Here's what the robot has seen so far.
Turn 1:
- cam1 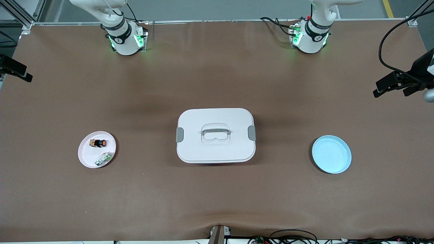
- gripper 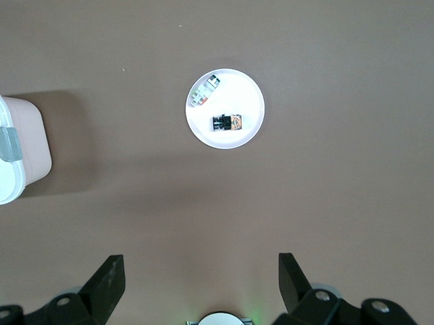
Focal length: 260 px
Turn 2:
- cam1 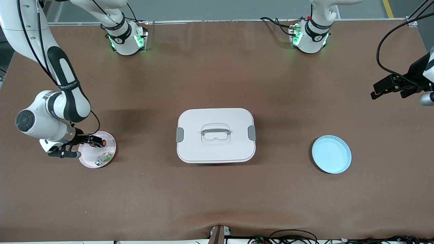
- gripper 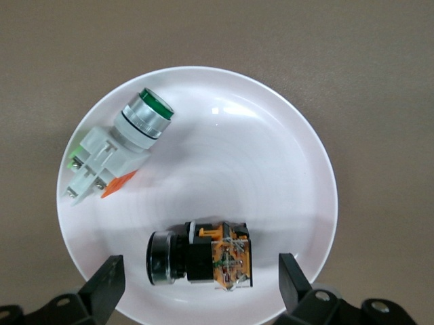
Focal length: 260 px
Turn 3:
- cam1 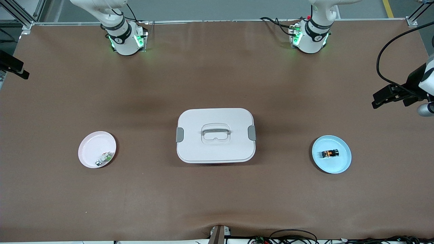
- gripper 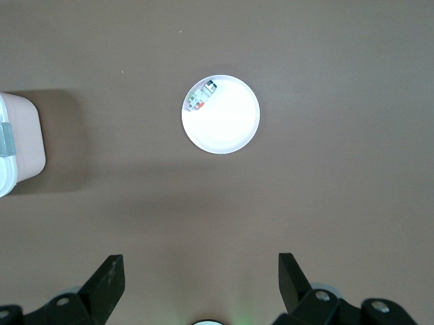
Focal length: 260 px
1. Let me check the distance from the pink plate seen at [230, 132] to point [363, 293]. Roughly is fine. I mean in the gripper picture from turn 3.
56 centimetres.
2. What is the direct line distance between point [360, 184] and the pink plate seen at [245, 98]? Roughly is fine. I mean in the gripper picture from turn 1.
36 centimetres.
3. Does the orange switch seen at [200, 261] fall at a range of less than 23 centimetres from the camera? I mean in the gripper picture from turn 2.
Yes.
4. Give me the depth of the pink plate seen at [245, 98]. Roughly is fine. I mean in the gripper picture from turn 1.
62 centimetres.
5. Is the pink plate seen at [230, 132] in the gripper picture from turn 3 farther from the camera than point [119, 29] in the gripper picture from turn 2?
Yes.
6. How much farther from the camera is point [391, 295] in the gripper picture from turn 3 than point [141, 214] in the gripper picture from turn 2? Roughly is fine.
51 centimetres.
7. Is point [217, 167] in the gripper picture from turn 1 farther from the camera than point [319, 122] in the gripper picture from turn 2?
Yes.
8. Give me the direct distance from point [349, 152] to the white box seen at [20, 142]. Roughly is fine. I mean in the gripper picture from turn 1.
74 centimetres.
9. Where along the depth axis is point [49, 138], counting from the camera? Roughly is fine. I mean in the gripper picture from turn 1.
65 centimetres.
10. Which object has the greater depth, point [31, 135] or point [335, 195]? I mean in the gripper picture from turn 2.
Point [31, 135].
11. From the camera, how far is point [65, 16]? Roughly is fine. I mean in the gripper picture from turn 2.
17 centimetres.
